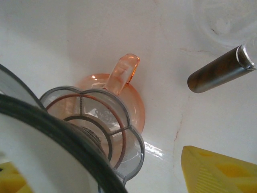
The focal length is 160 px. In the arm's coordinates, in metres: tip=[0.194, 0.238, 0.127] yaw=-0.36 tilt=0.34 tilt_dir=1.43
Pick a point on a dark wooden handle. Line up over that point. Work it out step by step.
Dark wooden handle: at (217, 72)
Going straight down, the gripper lands at: (132, 135)
Gap right in the picture ≈ 0.066 m
Gap up in the picture ≈ 0.048 m
Picture right, in the arm's axes = (cos(yaw), sin(yaw)) = (cos(-0.36), sin(-0.36)) = (0.936, -0.352)
Picture up, in the arm's axes = (-sin(yaw), cos(yaw)) = (0.352, 0.936)
Move = gap right × picture right + gap up × picture up = 0.066 × (0.936, -0.352) + 0.048 × (0.352, 0.936) = (0.079, 0.022) m
Goal = tip + move = (0.194, 0.238) + (0.079, 0.022) = (0.273, 0.260) m
Distance to move = √(0.079² + 0.022²) = 0.082 m
Lined up before the move (within 0.02 m)? 0.082 ≥ 0.02, so no
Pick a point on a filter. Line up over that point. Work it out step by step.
Filter: at (32, 153)
Going straight down, the gripper lands at: (132, 135)
Gap right in the picture ≈ -0.023 m
Gap up in the picture ≈ 0.026 m, ignoring height (the point only appears below the landing spot because of the viewpoint)
Picture right, in the arm's axes = (cos(yaw), sin(yaw)) = (cos(-0.36), sin(-0.36)) = (0.936, -0.352)
Picture up, in the arm's axes = (-sin(yaw), cos(yaw)) = (0.352, 0.936)
Move = gap right × picture right + gap up × picture up = -0.023 × (0.936, -0.352) + 0.026 × (0.352, 0.936) = (-0.012, 0.032) m
Goal = tip + move = (0.194, 0.238) + (-0.012, 0.032) = (0.182, 0.270) m
Distance to move = √((-0.012)² + 0.032²) = 0.034 m
Lined up before the move (within 0.02 m)? 0.034 ≥ 0.02, so no
